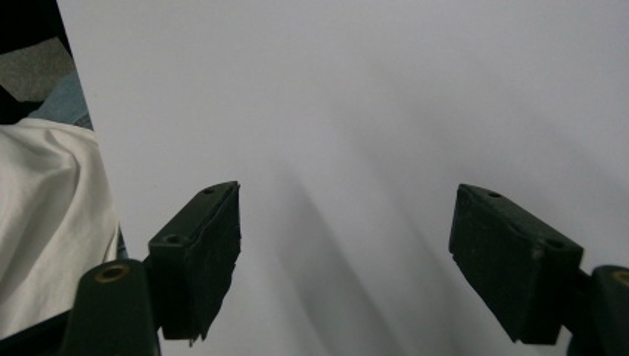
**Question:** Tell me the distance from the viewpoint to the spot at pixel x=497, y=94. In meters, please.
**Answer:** The depth is 0.136 m.

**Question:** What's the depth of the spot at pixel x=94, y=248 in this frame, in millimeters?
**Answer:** Roughly 242 mm from the viewpoint.

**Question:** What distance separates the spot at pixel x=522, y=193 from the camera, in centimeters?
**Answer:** 12.3 cm or so.

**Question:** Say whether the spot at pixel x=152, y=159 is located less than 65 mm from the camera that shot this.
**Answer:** no

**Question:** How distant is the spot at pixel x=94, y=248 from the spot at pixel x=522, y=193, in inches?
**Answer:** Estimated: 10.9 in.

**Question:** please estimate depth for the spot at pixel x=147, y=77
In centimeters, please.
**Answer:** The depth is 18.3 cm.

